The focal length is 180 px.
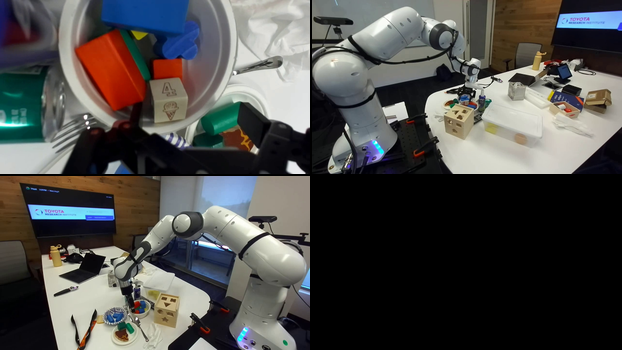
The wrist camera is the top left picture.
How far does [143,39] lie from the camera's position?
0.201 metres

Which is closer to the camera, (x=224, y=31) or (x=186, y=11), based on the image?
(x=186, y=11)

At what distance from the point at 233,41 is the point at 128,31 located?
3.95 inches

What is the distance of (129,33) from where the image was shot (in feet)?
0.531

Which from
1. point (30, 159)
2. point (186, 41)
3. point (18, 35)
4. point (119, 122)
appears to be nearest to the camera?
point (18, 35)

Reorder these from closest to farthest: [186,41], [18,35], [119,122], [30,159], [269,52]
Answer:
[18,35], [119,122], [186,41], [30,159], [269,52]

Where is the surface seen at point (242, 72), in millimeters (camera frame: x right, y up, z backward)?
(126, 23, -261)

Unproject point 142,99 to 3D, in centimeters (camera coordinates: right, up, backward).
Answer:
(-1.2, -1.0, -15.1)

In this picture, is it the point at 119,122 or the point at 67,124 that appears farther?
the point at 67,124

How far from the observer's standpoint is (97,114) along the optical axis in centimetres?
14.4

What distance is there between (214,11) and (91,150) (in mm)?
156

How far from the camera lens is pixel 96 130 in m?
0.107

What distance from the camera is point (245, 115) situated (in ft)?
0.482

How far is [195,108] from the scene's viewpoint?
0.179 m

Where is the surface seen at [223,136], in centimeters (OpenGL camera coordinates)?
(9.8, -7.0, -25.8)

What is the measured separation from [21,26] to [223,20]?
0.157 meters

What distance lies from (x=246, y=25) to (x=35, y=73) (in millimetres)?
236

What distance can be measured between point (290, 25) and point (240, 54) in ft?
0.232

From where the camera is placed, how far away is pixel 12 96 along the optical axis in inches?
4.82

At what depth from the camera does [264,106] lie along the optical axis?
0.267m

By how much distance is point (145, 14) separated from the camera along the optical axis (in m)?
0.124

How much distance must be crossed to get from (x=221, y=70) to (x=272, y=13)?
0.113 metres

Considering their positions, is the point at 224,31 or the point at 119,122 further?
the point at 224,31
